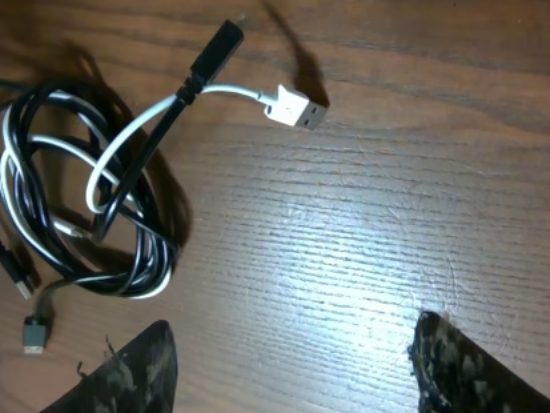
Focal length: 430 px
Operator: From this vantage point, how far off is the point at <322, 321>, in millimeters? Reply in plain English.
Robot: The point at <322, 321> has a depth from the camera of 223 mm.
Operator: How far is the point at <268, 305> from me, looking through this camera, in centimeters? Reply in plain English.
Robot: Along the camera's viewing axis, the point at <268, 305> is 23 cm out.
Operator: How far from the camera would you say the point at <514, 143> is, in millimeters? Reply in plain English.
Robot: The camera sees the point at <514, 143> at a depth of 164 mm.
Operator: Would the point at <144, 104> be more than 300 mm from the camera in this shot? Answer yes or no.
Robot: No.
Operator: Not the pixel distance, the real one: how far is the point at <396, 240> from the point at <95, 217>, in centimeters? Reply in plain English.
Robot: The distance from the point at <396, 240> to the point at <95, 217> is 16 cm.
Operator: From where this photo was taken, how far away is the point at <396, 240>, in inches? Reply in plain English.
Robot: The point at <396, 240> lies at roughly 8 in from the camera.
